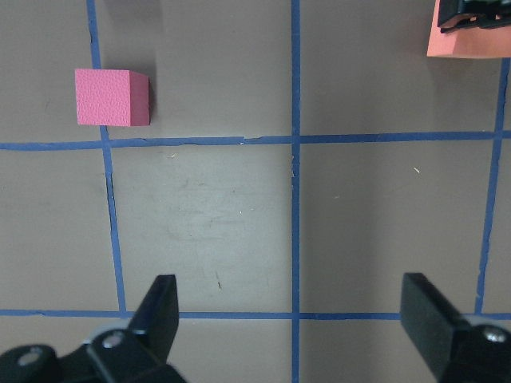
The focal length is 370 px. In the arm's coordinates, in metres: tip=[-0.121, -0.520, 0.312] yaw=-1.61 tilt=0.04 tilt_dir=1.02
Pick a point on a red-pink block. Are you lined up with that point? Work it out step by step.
Red-pink block: pixel (112, 98)
Where the gripper would land: (286, 175)
Offset right in the image: about -0.187 m
Offset up in the image: about 0.094 m
Image right, in the arm's axes = (cos(yaw), sin(yaw)) = (cos(-1.61), sin(-1.61)) = (-0.039, -0.999)
Image up, in the arm's axes = (-sin(yaw), cos(yaw)) = (0.999, -0.039)
Move = offset right * image right + offset up * image up = -0.187 * (-0.039, -0.999) + 0.094 * (0.999, -0.039) = (0.101, 0.183) m
Target = tip + move = (-0.121, -0.520) + (0.101, 0.183) = (-0.020, -0.337) m
Length of the move = sqrt(0.101^2 + 0.183^2) = 0.209 m
Lined up (within 0.02 m)? 0.209 >= 0.02, so no
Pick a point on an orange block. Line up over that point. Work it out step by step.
Orange block: pixel (470, 37)
Where the gripper would land: (286, 175)
Offset right in the image: about 0.181 m
Offset up in the image: about 0.145 m
Image right, in the arm's axes = (cos(yaw), sin(yaw)) = (cos(-1.61), sin(-1.61)) = (-0.039, -0.999)
Image up, in the arm's axes = (-sin(yaw), cos(yaw)) = (0.999, -0.039)
Move = offset right * image right + offset up * image up = 0.181 * (-0.039, -0.999) + 0.145 * (0.999, -0.039) = (0.138, -0.186) m
Target = tip + move = (-0.121, -0.520) + (0.138, -0.186) = (0.017, -0.706) m
Length of the move = sqrt(0.138^2 + (-0.186)^2) = 0.232 m
Lined up already (within 0.02 m)? 0.232 >= 0.02, so no
